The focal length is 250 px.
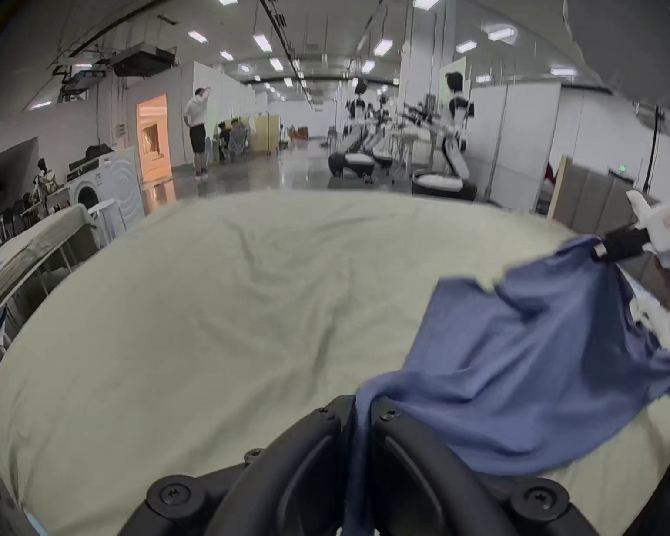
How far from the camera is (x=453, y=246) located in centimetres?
56.2

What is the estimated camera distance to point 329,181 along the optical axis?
369.3cm

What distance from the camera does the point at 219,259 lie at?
1.600ft

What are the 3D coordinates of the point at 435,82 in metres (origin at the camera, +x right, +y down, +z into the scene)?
(2.205, -4.505, 4.491)

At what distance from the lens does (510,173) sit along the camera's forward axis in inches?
100.80

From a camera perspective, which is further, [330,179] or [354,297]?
[330,179]

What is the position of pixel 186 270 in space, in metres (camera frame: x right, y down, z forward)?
(-0.300, 0.000, 0.447)

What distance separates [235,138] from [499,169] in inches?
247.94

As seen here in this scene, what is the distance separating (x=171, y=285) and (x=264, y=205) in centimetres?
48.2

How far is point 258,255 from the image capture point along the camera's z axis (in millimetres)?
498

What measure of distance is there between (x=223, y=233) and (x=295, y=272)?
0.30m

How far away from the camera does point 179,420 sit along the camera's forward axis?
194 millimetres

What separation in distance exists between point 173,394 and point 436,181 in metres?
2.70

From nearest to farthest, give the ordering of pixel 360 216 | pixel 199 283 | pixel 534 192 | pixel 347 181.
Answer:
pixel 199 283 < pixel 360 216 < pixel 534 192 < pixel 347 181

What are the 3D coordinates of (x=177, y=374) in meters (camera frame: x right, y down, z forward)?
(-0.195, 0.122, 0.243)

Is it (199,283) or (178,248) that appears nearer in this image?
(199,283)

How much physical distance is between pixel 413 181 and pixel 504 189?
4.609 feet

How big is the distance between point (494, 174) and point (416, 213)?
3.12 meters

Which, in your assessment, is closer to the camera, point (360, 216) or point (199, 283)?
point (199, 283)

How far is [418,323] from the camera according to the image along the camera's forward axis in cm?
32.8

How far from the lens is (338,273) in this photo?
43.8 cm

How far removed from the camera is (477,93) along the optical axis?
9.714 ft

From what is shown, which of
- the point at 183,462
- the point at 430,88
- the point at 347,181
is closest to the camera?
the point at 183,462
